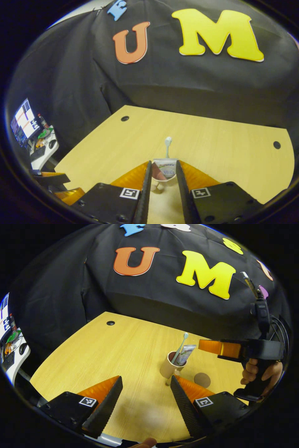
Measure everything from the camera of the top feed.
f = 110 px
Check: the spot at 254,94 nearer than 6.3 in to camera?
no
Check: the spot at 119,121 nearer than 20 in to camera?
no
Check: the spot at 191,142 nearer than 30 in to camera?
yes
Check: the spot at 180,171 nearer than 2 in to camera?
no
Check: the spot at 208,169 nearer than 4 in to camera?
no
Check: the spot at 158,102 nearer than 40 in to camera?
yes
